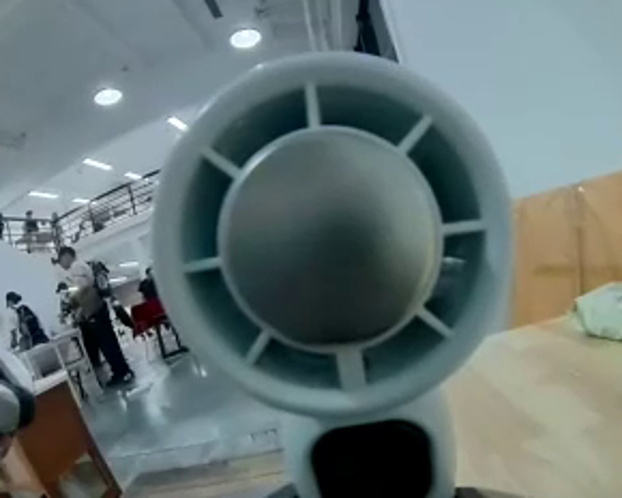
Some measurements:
In camera coordinates, the fan at (337, 243) has a depth of 6.2 centimeters.
In camera coordinates, the spot at pixel (125, 116) has a depth of 583.2 centimeters.
In camera coordinates, the spot at pixel (524, 413) has a depth of 23.1 centimeters.
In camera coordinates, the spot at pixel (479, 456) has a depth of 19.7 centimeters.
In camera coordinates, the spot at pixel (97, 209) has a depth of 620.7 centimeters.
In camera coordinates, the spot at pixel (614, 323) has a depth of 29.5 centimeters.
